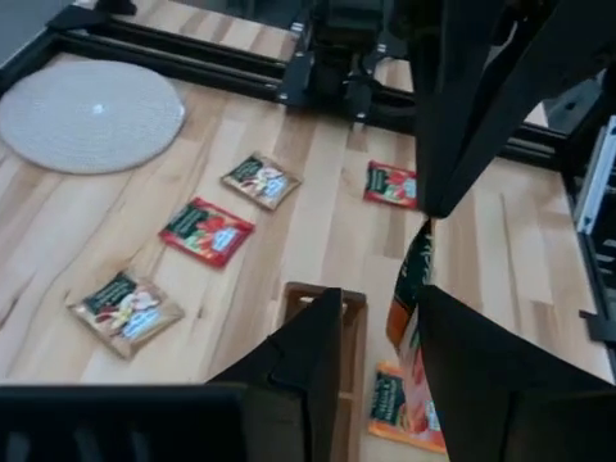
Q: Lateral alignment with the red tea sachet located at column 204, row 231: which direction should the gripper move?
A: Left.
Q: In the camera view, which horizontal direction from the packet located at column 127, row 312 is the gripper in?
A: Right.
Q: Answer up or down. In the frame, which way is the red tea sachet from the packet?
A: Up.
